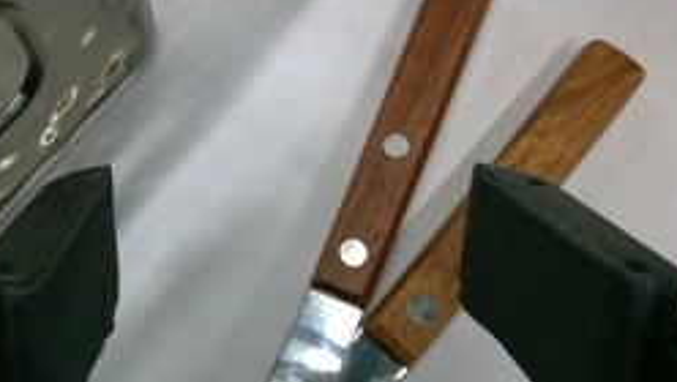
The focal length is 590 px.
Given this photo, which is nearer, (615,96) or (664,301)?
(664,301)

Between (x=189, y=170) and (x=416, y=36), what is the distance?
6.5 cm

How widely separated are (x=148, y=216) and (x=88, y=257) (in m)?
0.06

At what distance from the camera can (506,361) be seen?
14.4 cm

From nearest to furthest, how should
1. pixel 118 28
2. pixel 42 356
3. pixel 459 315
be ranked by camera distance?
pixel 42 356
pixel 118 28
pixel 459 315

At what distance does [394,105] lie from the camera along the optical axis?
14.3cm

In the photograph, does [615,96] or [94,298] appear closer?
[94,298]

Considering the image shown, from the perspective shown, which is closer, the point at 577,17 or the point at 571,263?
the point at 571,263

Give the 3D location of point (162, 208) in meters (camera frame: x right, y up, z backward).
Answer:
(-0.042, -0.004, -0.137)

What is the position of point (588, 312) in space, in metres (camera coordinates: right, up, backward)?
(0.029, -0.014, -0.076)

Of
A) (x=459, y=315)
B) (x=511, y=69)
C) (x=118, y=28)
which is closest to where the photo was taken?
(x=118, y=28)

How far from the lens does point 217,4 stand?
0.15 metres

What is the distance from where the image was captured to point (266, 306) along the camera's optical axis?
0.446ft

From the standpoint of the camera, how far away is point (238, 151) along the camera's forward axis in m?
0.14

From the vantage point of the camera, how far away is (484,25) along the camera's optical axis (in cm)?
16.7

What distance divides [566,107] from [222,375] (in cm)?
10.3

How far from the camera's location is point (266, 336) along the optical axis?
0.441 ft

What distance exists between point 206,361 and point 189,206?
36 mm

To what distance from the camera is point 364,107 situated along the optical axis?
0.15m

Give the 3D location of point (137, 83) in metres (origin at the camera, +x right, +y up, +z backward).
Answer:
(-0.051, 0.027, -0.143)

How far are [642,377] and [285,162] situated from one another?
0.09m

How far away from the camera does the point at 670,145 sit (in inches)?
6.62
